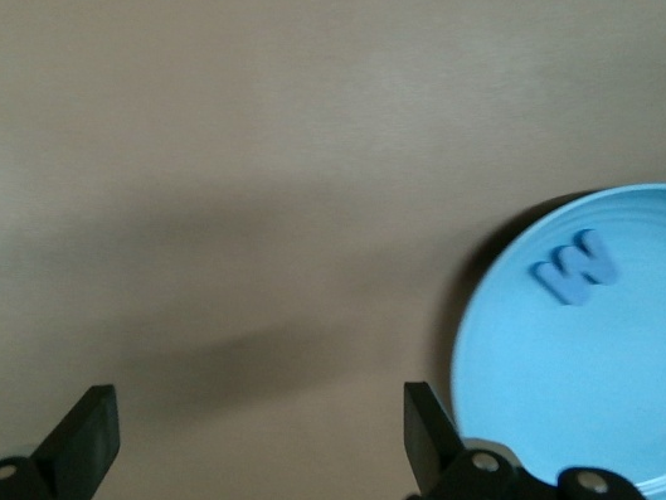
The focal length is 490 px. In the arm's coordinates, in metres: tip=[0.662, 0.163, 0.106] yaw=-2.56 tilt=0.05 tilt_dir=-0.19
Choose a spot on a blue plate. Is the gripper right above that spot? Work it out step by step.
Blue plate: at (574, 349)
Spot straight below the gripper: (279, 302)
Error right in the image: about 0.164 m
Error up in the image: about -0.028 m
Image right, in the arm's axes = (cos(yaw), sin(yaw)) = (cos(-2.56), sin(-2.56)) = (-0.836, -0.549)
Image up, in the arm's axes = (-sin(yaw), cos(yaw)) = (0.549, -0.836)
Move = error right * image right + error up * image up = 0.164 * (-0.836, -0.549) + (-0.028) * (0.549, -0.836) = (-0.152, -0.067) m
Goal = tip + move = (0.662, 0.163) + (-0.152, -0.067) = (0.510, 0.096) m
Length of the move = sqrt((-0.152)^2 + (-0.067)^2) = 0.166 m
Lined up (within 0.02 m)? 0.166 >= 0.02, so no
